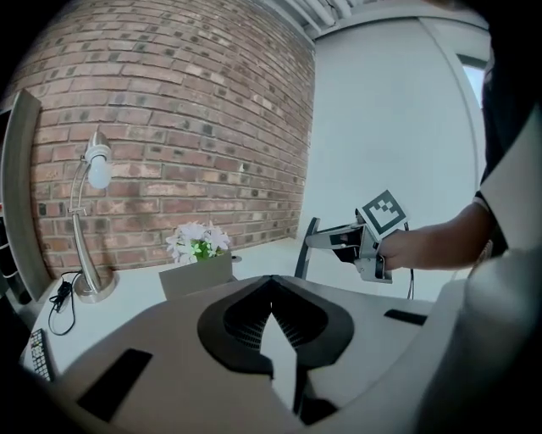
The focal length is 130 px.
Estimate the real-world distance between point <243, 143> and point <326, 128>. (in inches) 25.1
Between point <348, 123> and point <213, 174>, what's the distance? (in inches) 34.0
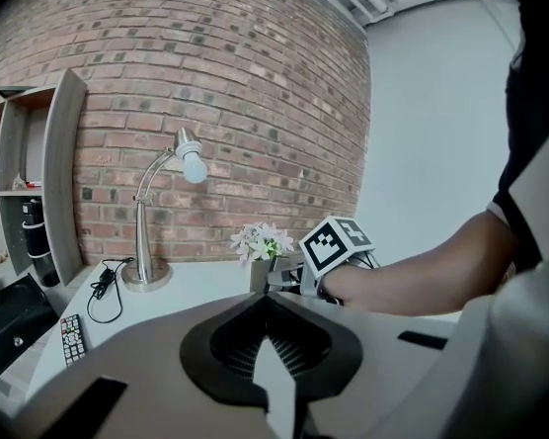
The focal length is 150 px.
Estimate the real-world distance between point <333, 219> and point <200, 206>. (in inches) 16.9
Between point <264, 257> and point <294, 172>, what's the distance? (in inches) 15.6
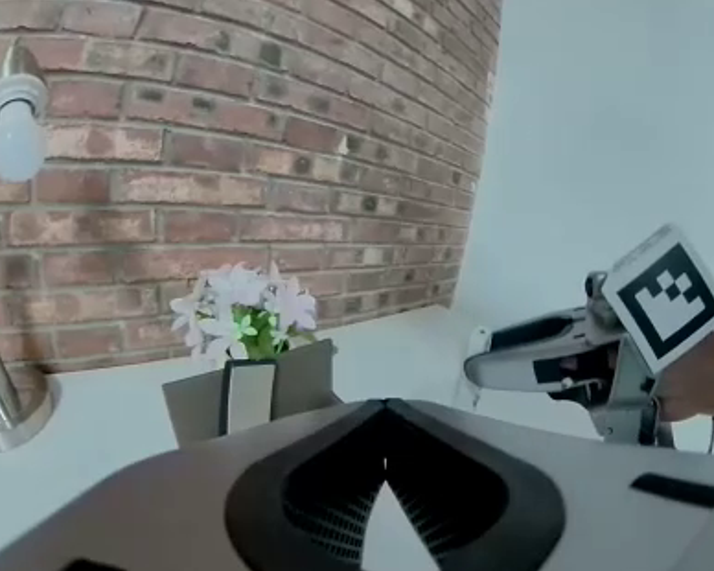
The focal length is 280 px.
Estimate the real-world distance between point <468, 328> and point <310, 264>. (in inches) 19.2
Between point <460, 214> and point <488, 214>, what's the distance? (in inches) 3.7
